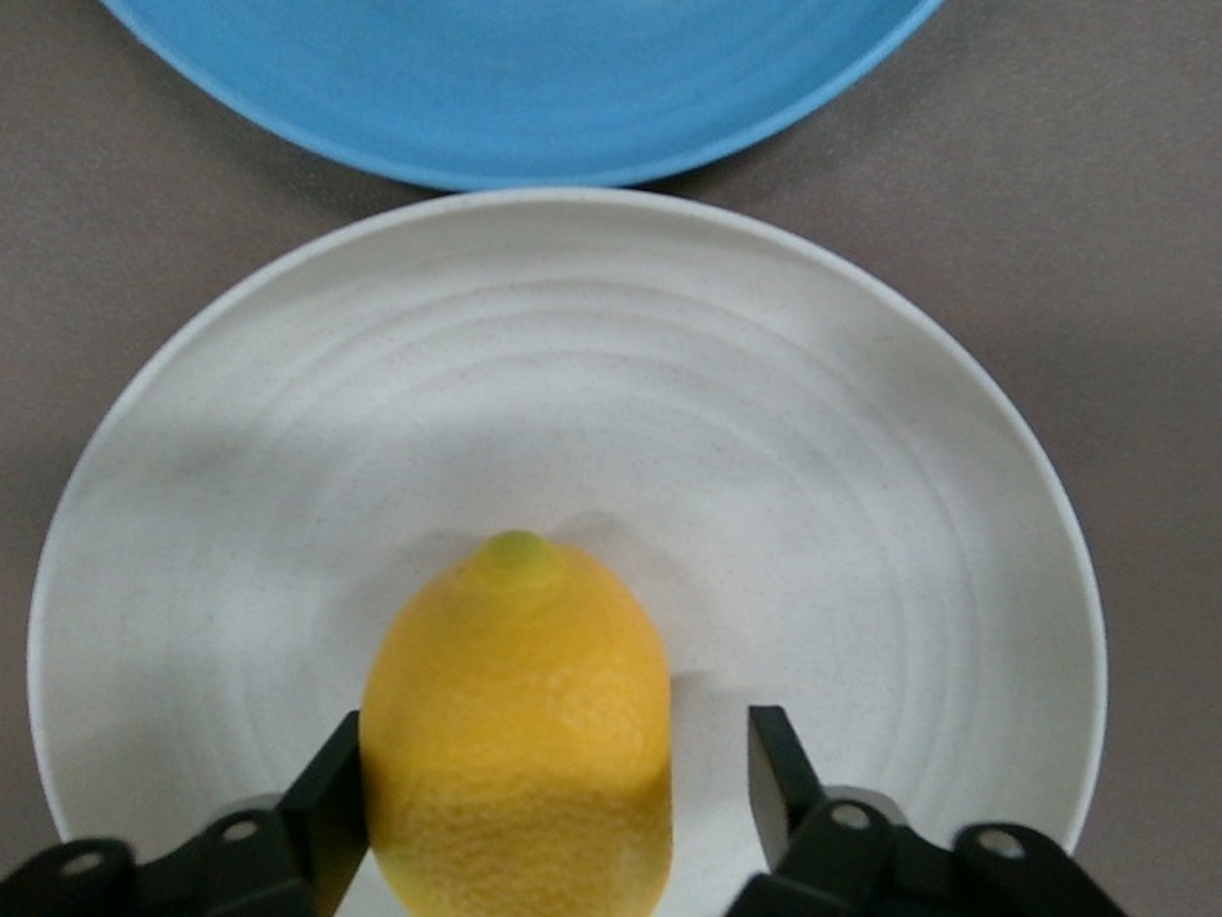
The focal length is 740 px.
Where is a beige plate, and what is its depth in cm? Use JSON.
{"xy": [860, 535], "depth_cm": 16.2}
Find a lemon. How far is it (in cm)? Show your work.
Location: (520, 726)
Opposite edges: (359, 724), (671, 724)
Span in pixels = 671 - 359 = 312 px
True span ≈ 5.8 cm
Depth = focal length * true span / span in pixels = 740 * 5.8 / 312 = 13.8 cm
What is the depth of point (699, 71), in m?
0.143
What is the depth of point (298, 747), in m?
0.177
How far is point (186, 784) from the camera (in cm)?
16.8
